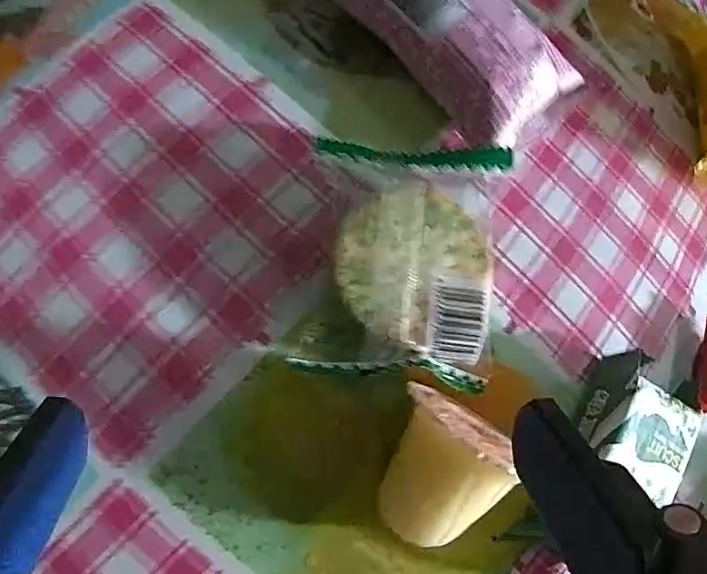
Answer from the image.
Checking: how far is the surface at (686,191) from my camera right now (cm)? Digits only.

21.8

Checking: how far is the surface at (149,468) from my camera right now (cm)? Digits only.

15.4

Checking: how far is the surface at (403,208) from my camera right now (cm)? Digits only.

16.2

